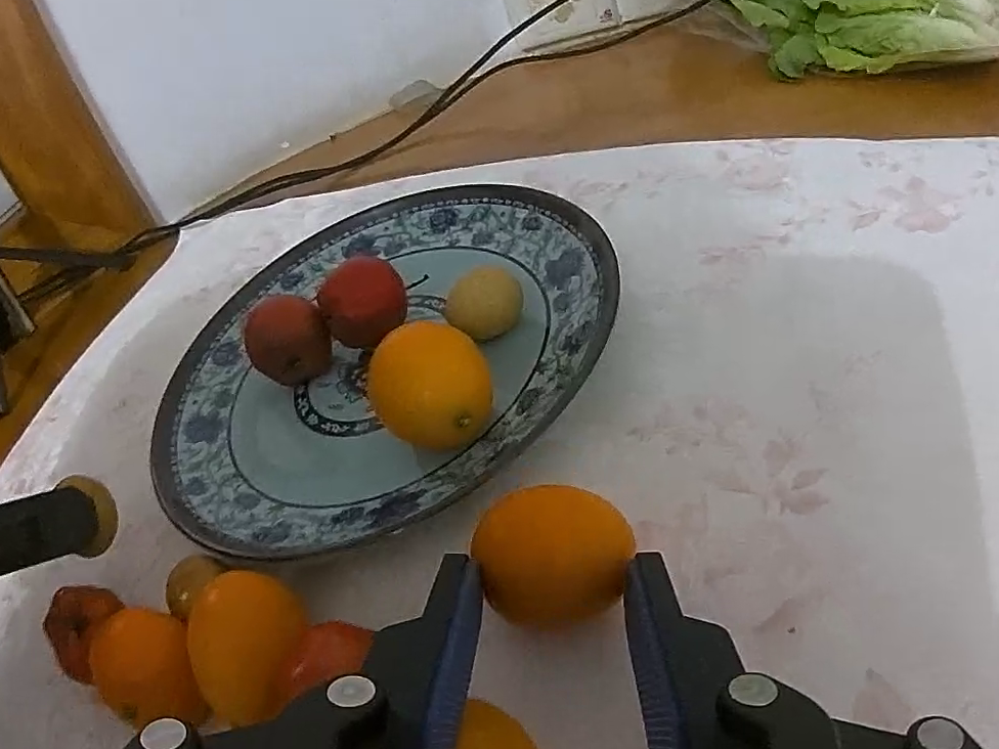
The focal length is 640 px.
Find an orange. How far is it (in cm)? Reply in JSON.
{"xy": [552, 552], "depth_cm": 11.5}
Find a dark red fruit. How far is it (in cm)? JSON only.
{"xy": [285, 335], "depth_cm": 19.8}
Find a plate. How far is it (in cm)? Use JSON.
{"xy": [261, 468], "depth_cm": 19.1}
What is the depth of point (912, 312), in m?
0.17
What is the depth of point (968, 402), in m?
0.15
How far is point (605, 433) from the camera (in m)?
0.17
